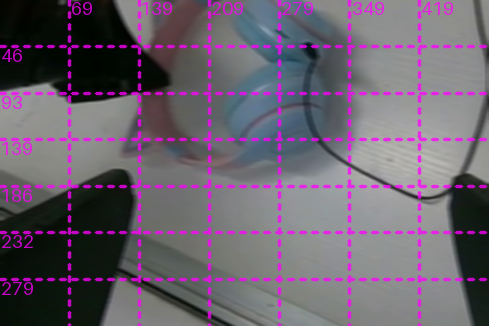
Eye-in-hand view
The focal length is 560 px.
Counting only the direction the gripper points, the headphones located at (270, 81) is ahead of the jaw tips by 21.5cm.
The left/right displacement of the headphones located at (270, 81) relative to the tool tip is 2.7cm to the left.
